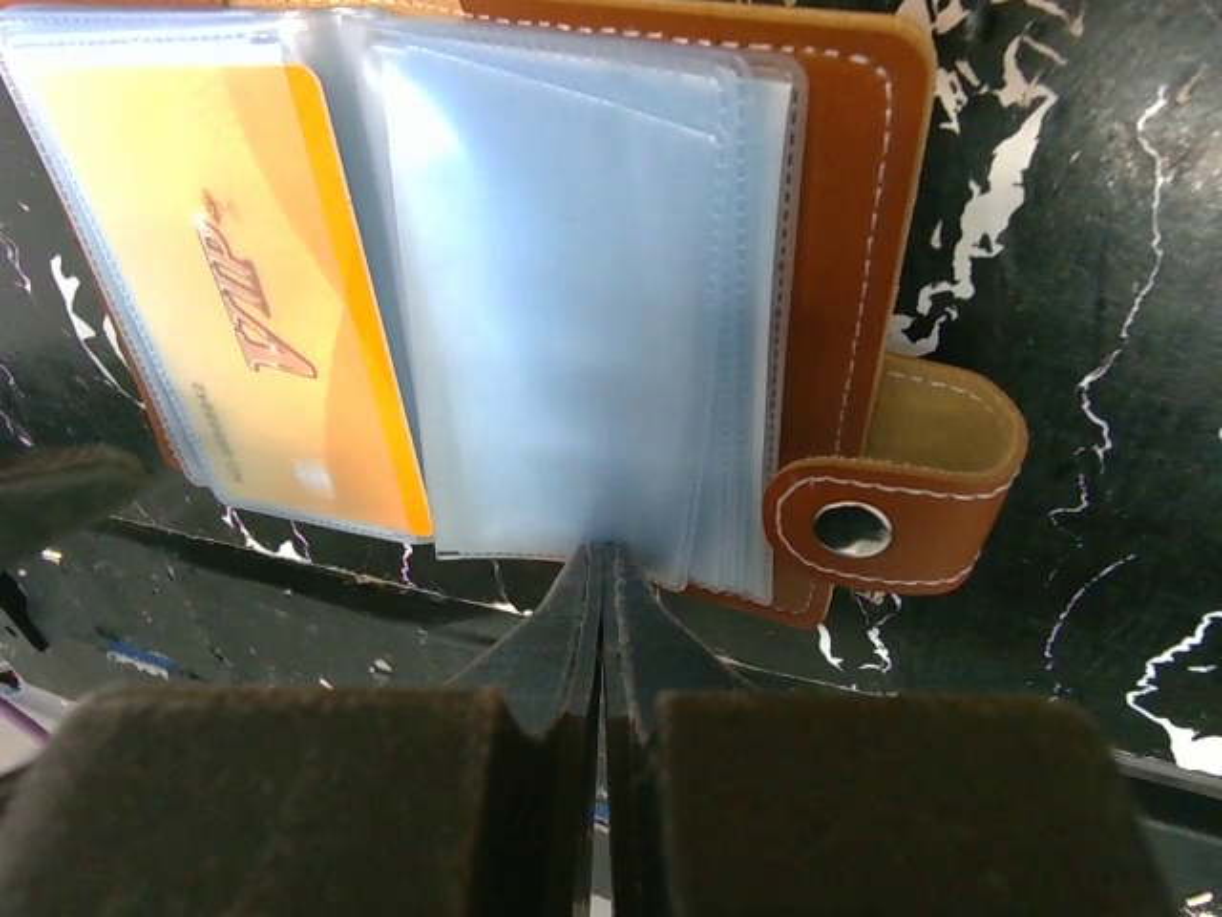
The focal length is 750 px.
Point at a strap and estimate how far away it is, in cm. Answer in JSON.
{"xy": [919, 501], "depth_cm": 8.9}
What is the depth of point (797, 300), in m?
0.094
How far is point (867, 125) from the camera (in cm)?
7.9
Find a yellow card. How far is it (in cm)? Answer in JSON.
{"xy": [205, 167], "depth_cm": 11.3}
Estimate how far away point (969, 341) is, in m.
0.104
